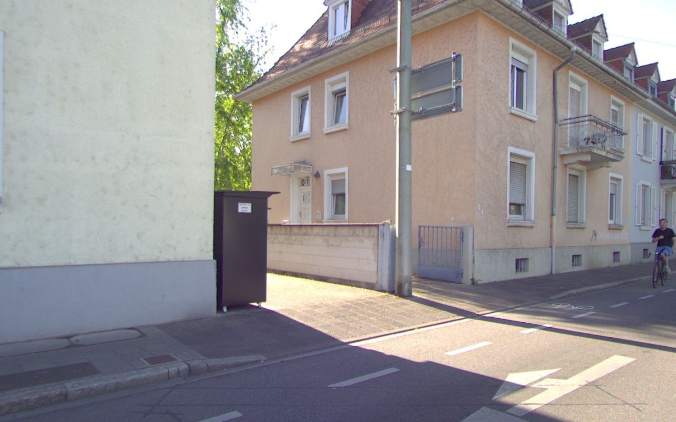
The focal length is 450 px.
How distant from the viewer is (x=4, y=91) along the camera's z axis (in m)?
5.39

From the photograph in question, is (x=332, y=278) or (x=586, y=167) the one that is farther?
(x=586, y=167)

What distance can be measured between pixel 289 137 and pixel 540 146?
9487mm

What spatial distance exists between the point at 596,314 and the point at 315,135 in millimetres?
11671

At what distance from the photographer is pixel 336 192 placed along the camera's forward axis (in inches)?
670

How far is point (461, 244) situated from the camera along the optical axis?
12423 mm

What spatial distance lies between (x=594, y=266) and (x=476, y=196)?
838 centimetres

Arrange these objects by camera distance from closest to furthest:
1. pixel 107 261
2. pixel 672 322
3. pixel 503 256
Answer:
pixel 107 261, pixel 672 322, pixel 503 256

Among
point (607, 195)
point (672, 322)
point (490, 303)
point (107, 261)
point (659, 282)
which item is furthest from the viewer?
point (607, 195)

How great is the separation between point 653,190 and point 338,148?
16.9 metres

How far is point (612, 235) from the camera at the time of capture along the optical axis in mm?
18967

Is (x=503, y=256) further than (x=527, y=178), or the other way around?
(x=527, y=178)

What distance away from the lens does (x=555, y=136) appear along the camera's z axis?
15383 millimetres

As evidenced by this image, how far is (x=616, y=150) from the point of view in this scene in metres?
16.3

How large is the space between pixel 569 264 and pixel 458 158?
21.8 feet

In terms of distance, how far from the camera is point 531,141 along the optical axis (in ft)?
46.7

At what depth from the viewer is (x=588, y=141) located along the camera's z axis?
1506 centimetres

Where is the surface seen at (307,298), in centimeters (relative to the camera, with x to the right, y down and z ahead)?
(-59, 162, 854)

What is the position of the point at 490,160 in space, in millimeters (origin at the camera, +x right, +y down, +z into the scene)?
(4231, -1350, 12732)

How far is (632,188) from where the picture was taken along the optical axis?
20.6 meters

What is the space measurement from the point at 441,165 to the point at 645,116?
580 inches

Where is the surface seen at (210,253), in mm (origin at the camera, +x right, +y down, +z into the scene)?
(-2047, 647, 7126)

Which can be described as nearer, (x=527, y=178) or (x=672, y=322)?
(x=672, y=322)
